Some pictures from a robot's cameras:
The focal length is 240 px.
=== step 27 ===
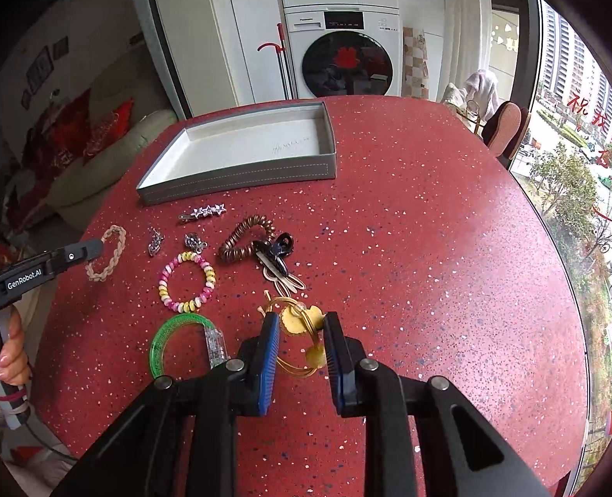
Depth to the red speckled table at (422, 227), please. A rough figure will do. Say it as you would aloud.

Two hundred twenty-nine millimetres

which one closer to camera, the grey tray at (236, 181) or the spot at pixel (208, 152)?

The grey tray at (236, 181)

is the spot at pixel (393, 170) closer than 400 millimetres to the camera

Yes

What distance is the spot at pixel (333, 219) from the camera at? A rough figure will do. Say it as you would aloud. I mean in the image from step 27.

Two hundred forty-seven millimetres

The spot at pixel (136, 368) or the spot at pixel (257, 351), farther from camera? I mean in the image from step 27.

The spot at pixel (136, 368)

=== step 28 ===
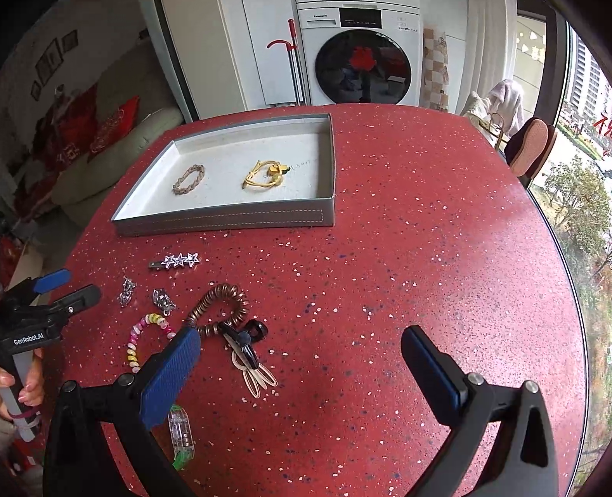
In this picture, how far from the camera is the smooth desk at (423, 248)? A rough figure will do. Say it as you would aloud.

Two hundred seven millimetres

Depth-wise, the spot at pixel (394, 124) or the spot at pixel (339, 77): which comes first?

The spot at pixel (394, 124)

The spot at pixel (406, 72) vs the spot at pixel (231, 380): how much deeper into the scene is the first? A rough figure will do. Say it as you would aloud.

Seven hundred forty-five millimetres

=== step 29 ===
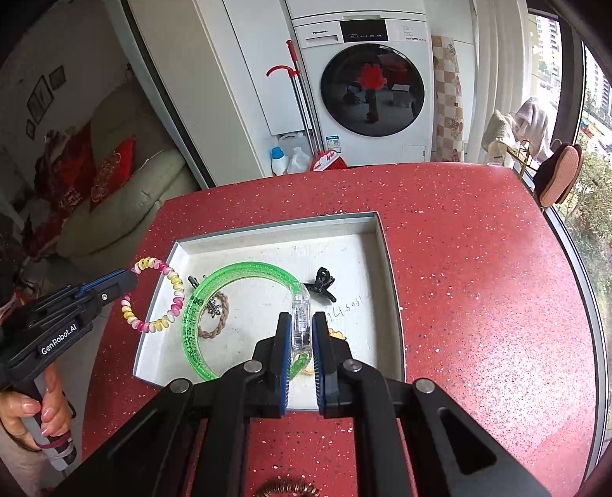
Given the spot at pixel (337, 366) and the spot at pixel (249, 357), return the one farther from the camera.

The spot at pixel (249, 357)

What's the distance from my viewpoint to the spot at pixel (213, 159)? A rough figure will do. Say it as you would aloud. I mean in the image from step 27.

Three hundred fifty-six millimetres

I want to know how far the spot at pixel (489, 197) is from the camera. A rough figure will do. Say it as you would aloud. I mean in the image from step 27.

Two hundred forty-eight millimetres

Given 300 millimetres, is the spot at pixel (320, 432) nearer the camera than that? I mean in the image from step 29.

Yes

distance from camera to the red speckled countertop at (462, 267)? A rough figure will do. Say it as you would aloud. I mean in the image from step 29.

Two hundred forty millimetres

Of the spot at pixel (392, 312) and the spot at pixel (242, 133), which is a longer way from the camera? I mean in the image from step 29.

The spot at pixel (242, 133)

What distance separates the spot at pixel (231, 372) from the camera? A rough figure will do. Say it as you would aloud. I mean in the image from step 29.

Sixty-eight millimetres

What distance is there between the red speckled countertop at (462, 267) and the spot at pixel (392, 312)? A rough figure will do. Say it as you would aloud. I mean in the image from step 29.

One hundred fourteen millimetres

